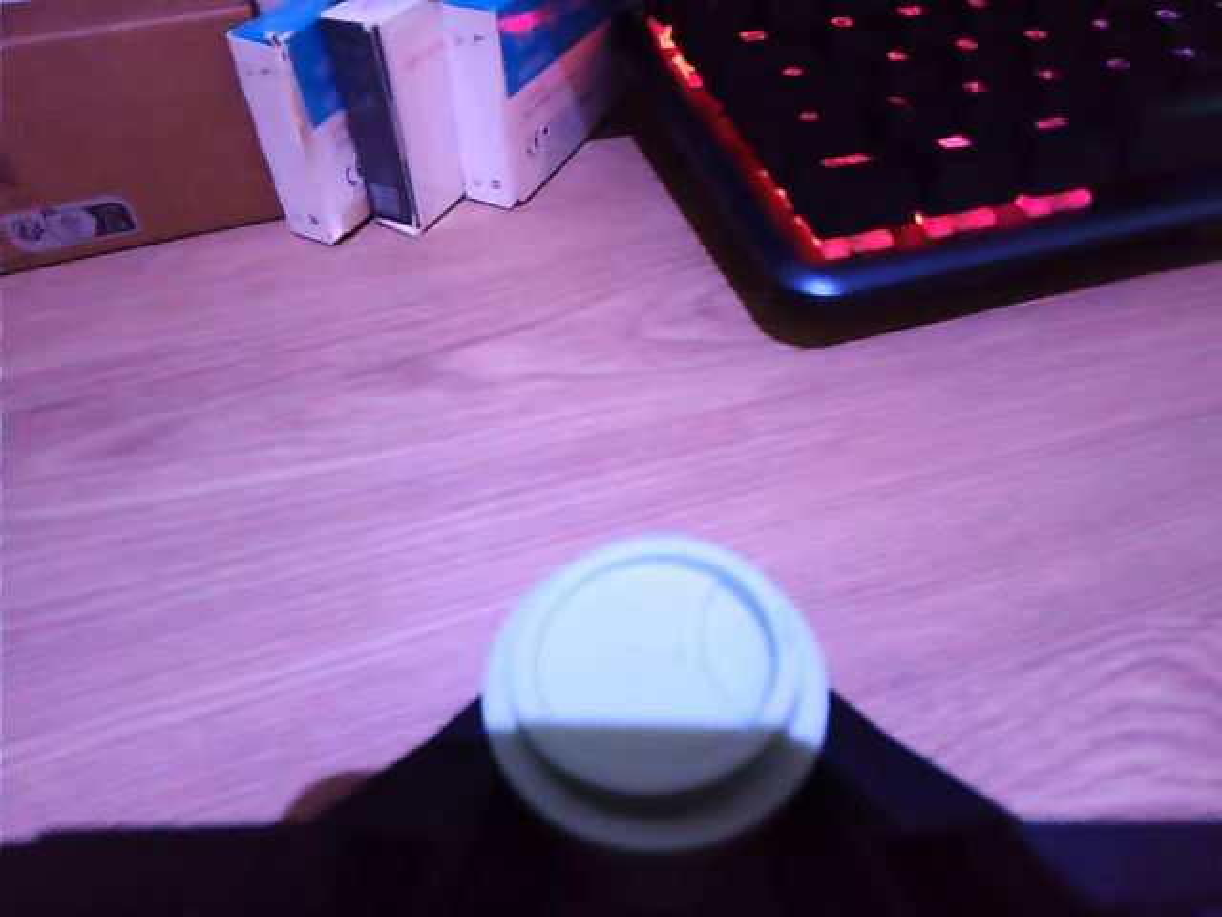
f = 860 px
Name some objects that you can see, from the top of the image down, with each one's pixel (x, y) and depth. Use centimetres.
1. blue and white box: [281, 56]; 19.2 cm
2. blue and white box: [531, 81]; 22.3 cm
3. brown cardboard box: [125, 123]; 20.4 cm
4. black backlit keyboard: [854, 148]; 17.9 cm

